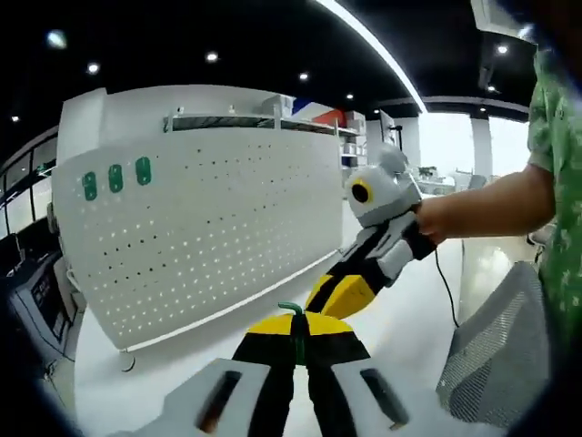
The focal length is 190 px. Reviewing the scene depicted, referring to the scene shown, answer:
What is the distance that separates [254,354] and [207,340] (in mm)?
322

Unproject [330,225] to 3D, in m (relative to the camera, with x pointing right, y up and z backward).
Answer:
(0.106, -0.008, -0.583)

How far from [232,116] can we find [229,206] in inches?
90.63

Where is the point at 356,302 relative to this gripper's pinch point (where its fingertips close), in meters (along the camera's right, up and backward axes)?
(0.052, -0.015, -0.019)

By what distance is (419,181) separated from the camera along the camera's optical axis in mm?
2837

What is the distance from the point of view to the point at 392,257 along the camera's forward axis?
14.6cm

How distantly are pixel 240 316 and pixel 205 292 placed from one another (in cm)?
9.0

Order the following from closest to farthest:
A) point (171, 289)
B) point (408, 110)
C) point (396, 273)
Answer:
point (396, 273) → point (171, 289) → point (408, 110)

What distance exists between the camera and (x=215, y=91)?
227.7 centimetres

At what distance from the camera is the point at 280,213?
0.44 metres

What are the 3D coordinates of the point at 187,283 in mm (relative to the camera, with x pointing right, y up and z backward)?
(-204, -115, -309)

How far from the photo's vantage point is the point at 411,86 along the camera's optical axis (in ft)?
8.21

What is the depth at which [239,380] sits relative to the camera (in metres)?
0.04

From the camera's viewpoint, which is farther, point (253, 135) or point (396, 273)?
point (253, 135)

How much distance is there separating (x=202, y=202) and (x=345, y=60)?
138.99 inches

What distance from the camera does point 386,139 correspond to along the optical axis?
1.72 m

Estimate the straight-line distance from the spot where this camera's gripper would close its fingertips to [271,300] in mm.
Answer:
321

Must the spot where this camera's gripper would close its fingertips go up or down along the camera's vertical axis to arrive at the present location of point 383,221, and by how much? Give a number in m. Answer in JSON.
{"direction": "up", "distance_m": 0.052}

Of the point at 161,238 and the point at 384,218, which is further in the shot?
the point at 161,238

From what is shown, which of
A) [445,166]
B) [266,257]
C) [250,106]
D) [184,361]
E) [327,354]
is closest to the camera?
[327,354]

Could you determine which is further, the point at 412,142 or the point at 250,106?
the point at 412,142

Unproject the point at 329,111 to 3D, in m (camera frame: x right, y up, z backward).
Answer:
(0.833, 2.751, -4.146)

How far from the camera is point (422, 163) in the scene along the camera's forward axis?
430.8 cm

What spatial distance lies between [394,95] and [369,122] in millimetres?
1492

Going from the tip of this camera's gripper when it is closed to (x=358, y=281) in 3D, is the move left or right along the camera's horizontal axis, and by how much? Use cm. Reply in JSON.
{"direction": "right", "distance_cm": 5.3}

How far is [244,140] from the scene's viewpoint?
34.4 cm

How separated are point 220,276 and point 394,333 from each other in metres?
0.35
